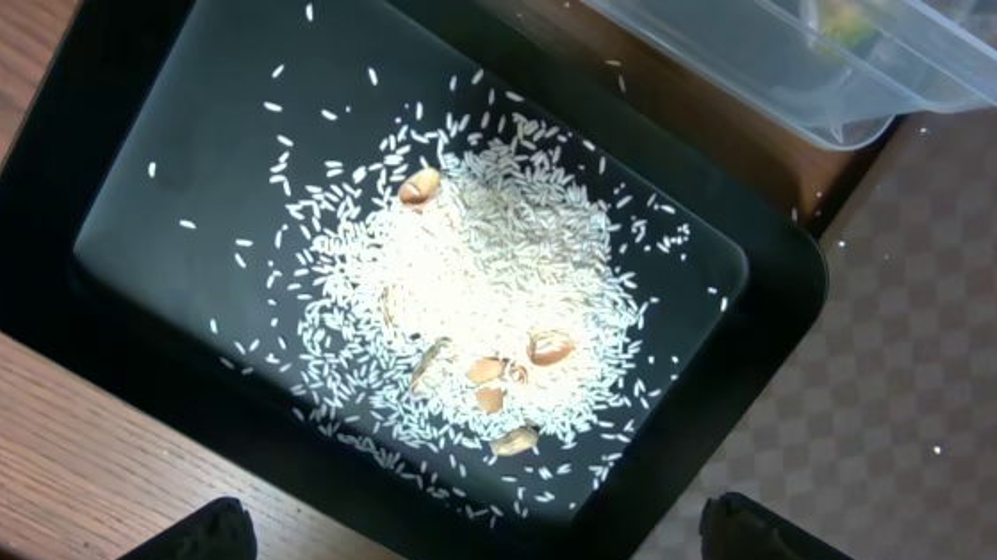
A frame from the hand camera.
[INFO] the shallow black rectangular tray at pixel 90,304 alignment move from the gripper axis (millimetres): left 161, down 28
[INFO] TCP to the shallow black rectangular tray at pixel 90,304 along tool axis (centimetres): 15.0
